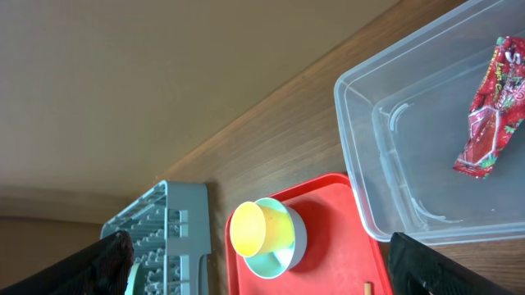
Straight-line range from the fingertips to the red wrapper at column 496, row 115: 11 in.
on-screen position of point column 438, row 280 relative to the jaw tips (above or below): Below.
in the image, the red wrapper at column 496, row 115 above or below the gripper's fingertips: Above.
